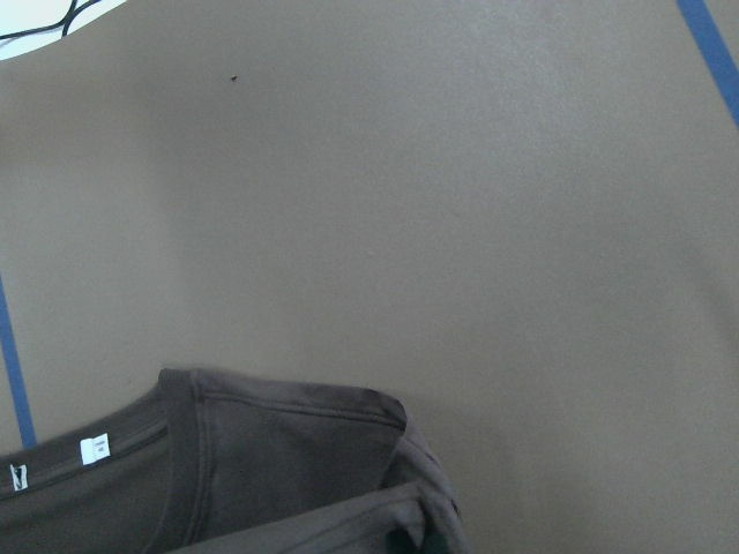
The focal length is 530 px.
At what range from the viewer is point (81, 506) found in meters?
0.291

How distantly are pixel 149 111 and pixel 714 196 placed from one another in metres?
0.294

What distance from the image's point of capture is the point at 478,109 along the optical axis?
260 mm

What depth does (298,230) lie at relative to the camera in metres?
0.278

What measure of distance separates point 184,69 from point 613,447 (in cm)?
29.5

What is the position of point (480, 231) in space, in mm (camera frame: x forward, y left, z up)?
(254, -52, 21)

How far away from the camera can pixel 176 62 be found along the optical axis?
30.8cm

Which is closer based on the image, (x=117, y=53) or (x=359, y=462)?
(x=359, y=462)

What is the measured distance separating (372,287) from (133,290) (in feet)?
0.453

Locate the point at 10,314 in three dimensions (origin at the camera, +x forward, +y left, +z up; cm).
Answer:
(31.9, 21.6, -2.4)

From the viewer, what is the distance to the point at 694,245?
230mm

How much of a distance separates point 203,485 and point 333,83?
219 millimetres

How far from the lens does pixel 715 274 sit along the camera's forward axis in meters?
0.226

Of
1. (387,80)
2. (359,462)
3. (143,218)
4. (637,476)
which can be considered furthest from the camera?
(143,218)

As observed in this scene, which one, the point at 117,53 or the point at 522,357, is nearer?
the point at 522,357

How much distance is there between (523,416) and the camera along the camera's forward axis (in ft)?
0.788

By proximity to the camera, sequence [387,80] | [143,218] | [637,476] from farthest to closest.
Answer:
1. [143,218]
2. [387,80]
3. [637,476]

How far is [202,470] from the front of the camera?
27.4cm

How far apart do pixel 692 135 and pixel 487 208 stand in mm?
93

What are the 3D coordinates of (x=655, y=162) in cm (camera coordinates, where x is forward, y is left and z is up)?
(23.7, -12.6, 5.0)

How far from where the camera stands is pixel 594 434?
0.232m

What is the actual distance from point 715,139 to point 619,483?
155mm

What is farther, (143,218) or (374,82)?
(143,218)
